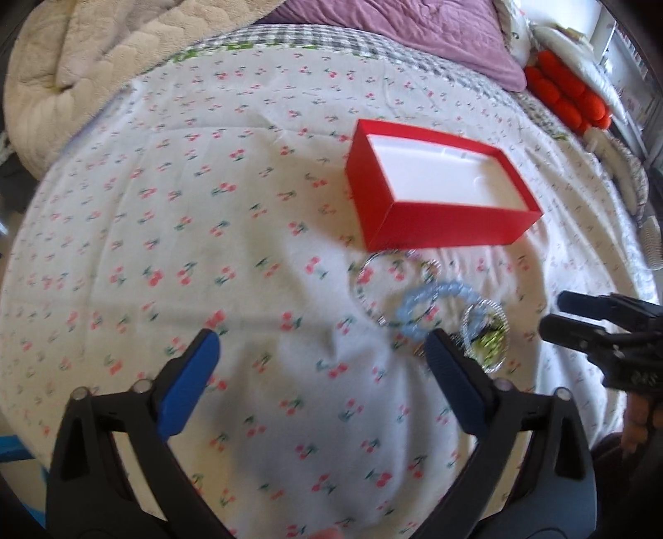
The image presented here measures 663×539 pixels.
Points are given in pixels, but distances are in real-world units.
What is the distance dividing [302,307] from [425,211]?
0.329 ft

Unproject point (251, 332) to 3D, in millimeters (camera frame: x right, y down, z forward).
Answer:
(-42, 43, 149)

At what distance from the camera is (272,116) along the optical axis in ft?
0.761

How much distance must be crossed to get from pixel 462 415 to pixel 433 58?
60.3cm

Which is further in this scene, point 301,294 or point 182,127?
point 182,127

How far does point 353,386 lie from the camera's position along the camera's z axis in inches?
5.62

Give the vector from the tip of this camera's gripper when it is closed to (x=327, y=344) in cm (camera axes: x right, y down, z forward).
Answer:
(0.4, 1.7, 2.2)

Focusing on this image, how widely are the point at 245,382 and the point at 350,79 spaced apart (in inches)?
14.88

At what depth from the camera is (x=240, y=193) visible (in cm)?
19.0

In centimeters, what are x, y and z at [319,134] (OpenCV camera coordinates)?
(-0.1, -13.0, 23.9)

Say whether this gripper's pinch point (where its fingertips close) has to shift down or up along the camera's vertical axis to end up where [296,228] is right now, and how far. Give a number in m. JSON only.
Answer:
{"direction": "up", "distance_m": 0.059}

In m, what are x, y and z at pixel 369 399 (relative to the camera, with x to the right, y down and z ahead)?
(0.030, 0.086, 0.140)

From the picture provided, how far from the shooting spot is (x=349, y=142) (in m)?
0.242

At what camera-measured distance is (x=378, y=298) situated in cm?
17.4

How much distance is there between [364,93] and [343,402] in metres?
0.361

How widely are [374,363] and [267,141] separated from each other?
0.209 metres

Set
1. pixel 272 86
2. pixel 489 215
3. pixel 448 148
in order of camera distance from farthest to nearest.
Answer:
1. pixel 272 86
2. pixel 448 148
3. pixel 489 215

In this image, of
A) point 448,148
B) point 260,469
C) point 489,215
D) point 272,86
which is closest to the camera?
point 260,469

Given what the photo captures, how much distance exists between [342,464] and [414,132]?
25.8 cm

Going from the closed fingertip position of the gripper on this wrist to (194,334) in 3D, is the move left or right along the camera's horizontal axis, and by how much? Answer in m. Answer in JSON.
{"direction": "left", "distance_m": 0.080}

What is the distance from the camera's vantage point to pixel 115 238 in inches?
6.56

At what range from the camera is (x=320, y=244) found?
182 millimetres

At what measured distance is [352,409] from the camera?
0.135m

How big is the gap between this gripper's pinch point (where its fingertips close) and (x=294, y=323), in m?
0.030

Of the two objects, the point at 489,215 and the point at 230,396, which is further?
the point at 489,215

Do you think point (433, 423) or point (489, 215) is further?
point (489, 215)

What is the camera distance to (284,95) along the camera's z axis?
24.7 cm
